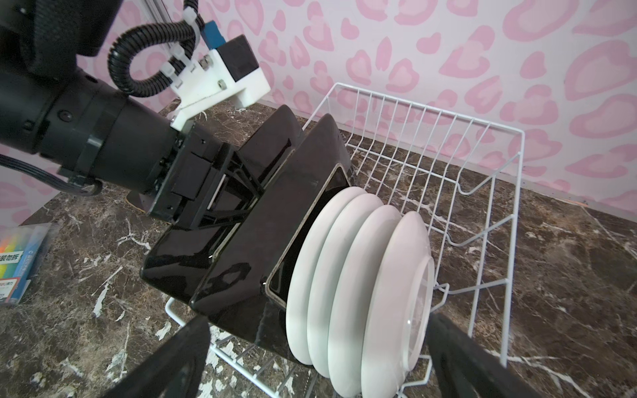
claw tip to the outermost square plate at (178, 254) distance - 14.1 centimeters
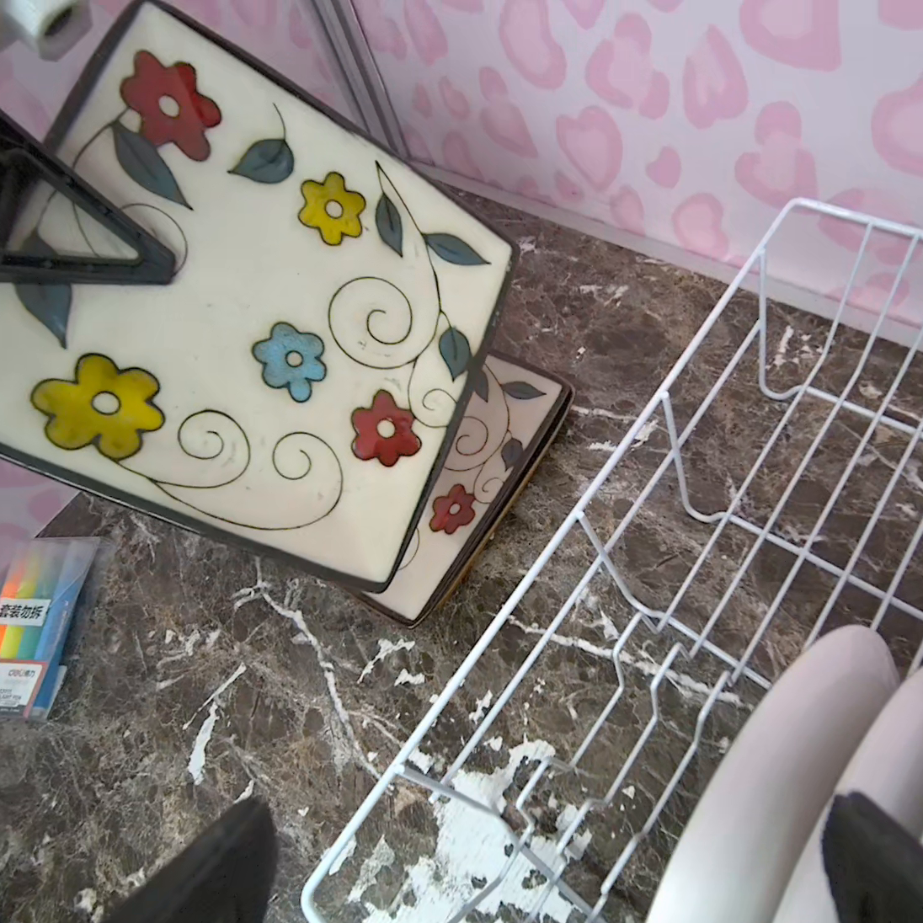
claw tip to the square flowered plate at (231, 304) distance - 28.9 centimeters
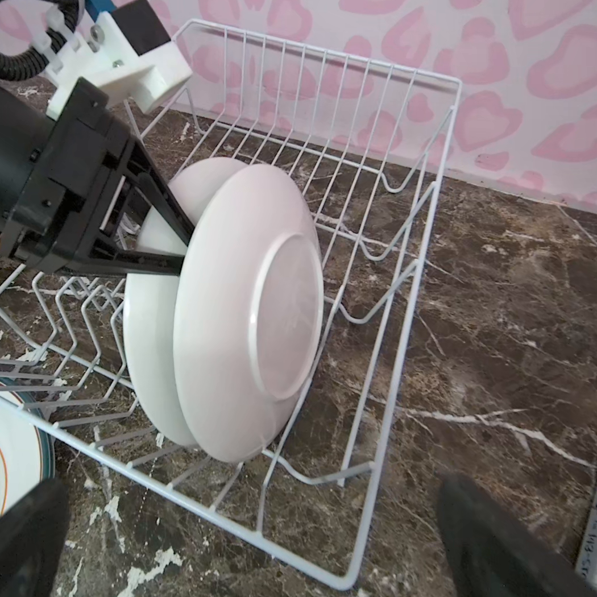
claw tip to the plate at (148, 351) distance - 12.8 centimeters
